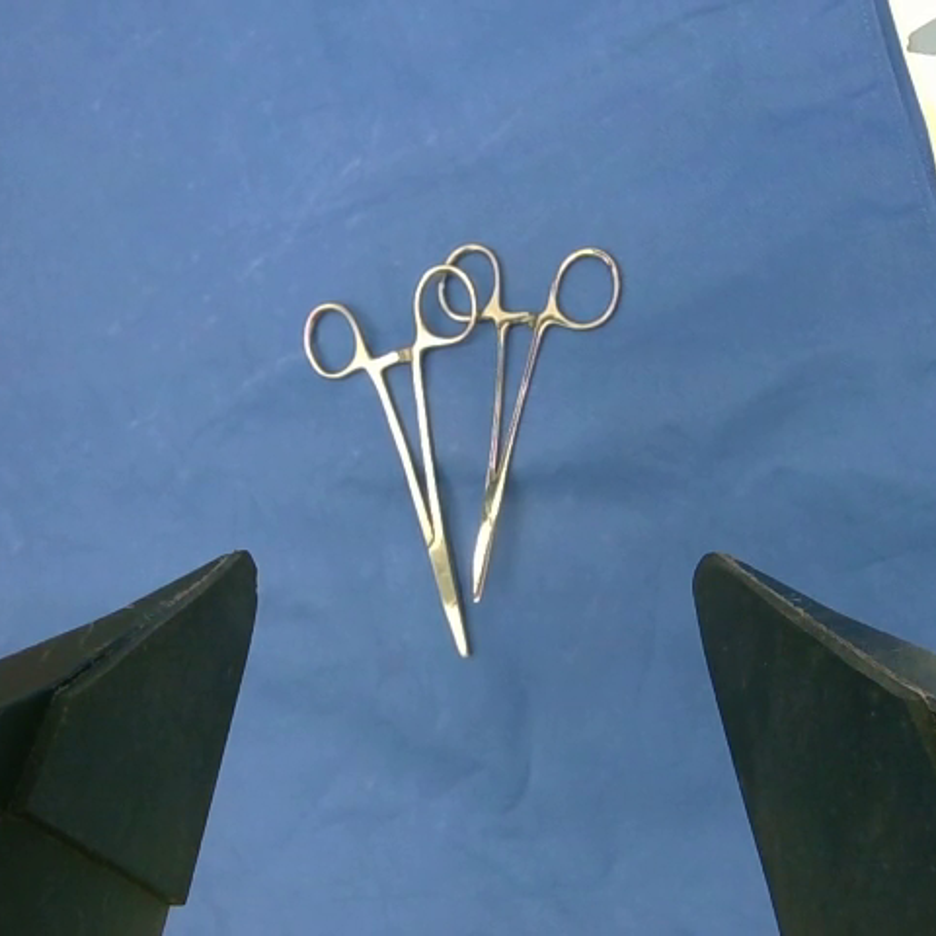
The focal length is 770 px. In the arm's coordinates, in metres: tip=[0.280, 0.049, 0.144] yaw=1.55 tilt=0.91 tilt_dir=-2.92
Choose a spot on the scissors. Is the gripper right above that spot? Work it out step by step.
Scissors: pixel (363, 361)
Spot straight below the gripper: (585, 531)
Gap right in the picture ≈ -0.081 m
Gap up in the picture ≈ 0.062 m
Picture right, in the arm's axes = (cos(yaw), sin(yaw)) = (cos(1.55), sin(1.55)) = (0.021, 1.000)
Picture up, in the arm's axes = (-sin(yaw), cos(yaw)) = (-1.000, 0.021)
Move = gap right × picture right + gap up × picture up = -0.081 × (0.021, 1.000) + 0.062 × (-1.000, 0.021) = (-0.064, -0.080) m
New position = tip + move = (0.280, 0.049) + (-0.064, -0.080) = (0.216, -0.031) m
Length of the move = √((-0.064)² + (-0.080)²) = 0.102 m
Lined up (within 0.02 m)? 0.102 ≥ 0.02, so no
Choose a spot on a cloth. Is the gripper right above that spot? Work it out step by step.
Cloth: pixel (108, 199)
Spot straight below the gripper: (585, 531)
Gap right in the picture ≈ -0.200 m
Gap up in the picture ≈ 0.136 m
Picture right, in the arm's axes = (cos(yaw), sin(yaw)) = (cos(1.55), sin(1.55)) = (0.021, 1.000)
Picture up, in the arm's axes = (-sin(yaw), cos(yaw)) = (-1.000, 0.021)
Move = gap right × picture right + gap up × picture up = -0.200 × (0.021, 1.000) + 0.136 × (-1.000, 0.021) = (-0.140, -0.197) m
New position = tip + move = (0.280, 0.049) + (-0.140, -0.197) = (0.140, -0.148) m
Length of the move = √((-0.140)² + (-0.197)²) = 0.242 m
Lined up (within 0.02 m)? 0.242 ≥ 0.02, so no
